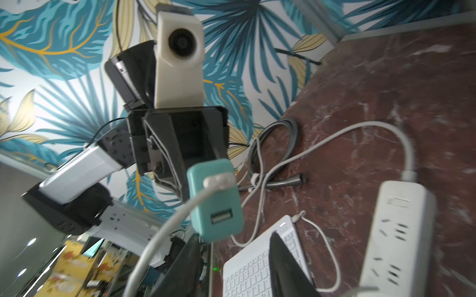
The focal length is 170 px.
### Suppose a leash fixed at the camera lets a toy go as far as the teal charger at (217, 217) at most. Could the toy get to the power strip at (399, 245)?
no

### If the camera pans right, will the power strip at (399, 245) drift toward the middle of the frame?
yes

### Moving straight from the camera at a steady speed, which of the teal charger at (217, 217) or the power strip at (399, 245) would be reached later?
the power strip

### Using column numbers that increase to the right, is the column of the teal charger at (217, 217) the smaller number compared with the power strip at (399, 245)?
yes

